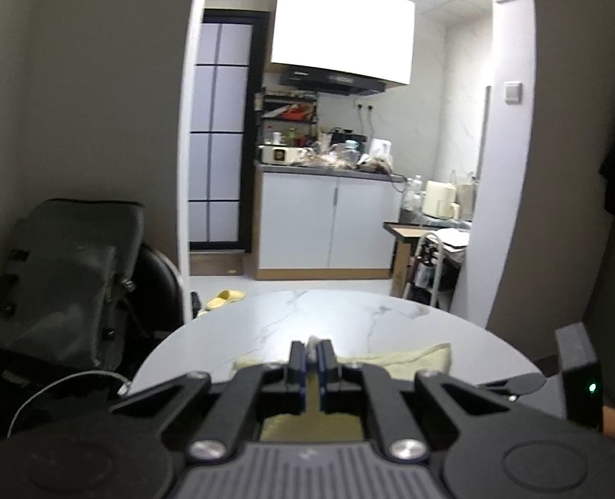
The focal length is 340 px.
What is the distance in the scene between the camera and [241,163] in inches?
99.72

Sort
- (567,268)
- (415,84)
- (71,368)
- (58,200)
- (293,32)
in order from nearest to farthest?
(71,368), (58,200), (567,268), (293,32), (415,84)

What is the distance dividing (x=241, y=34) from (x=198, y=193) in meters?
1.30

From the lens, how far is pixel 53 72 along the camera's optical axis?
2.003 ft

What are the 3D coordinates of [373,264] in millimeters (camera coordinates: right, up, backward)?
(485, -108, -2462)

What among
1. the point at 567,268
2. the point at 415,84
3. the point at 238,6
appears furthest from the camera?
the point at 415,84

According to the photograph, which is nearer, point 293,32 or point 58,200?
point 58,200

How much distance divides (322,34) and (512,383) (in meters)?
2.28

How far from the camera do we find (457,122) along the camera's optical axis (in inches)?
98.33

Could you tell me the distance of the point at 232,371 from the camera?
0.39m

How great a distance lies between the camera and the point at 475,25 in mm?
2094

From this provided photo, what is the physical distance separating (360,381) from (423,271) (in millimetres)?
1480

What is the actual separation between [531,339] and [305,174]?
1.63 metres

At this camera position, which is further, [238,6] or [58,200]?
[238,6]

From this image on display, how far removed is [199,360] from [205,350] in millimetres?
21

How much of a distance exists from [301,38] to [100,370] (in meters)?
2.15

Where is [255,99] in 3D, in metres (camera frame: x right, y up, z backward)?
(-0.384, 1.114, -2.319)

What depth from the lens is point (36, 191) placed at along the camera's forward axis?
69.6cm

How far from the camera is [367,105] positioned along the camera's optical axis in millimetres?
2547

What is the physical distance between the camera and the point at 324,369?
0.11 meters

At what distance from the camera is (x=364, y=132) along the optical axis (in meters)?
2.60

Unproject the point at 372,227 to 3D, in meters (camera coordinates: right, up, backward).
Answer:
(0.456, 0.158, -2.350)

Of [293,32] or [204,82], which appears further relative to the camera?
[204,82]
